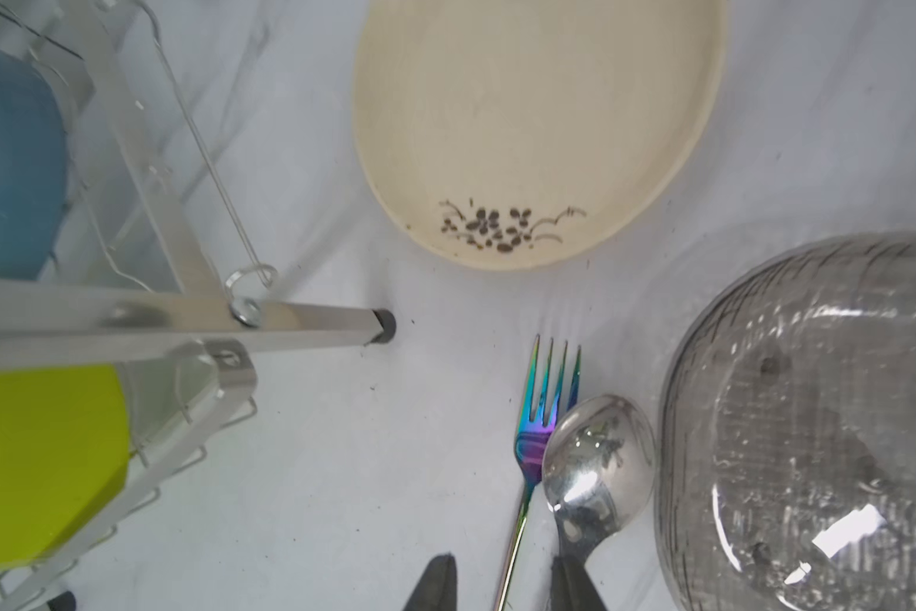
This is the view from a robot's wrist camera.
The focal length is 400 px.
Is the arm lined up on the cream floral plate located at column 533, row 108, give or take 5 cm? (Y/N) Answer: N
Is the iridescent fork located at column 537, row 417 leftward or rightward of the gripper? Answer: Pretty sure it's right.
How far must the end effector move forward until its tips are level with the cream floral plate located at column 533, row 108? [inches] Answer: Roughly 5.6 in.
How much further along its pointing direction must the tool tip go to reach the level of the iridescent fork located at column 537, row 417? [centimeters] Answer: Still 8.3 cm.
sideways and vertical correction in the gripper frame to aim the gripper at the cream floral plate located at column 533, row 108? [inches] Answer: Go 0.4 in right and 3.9 in up.
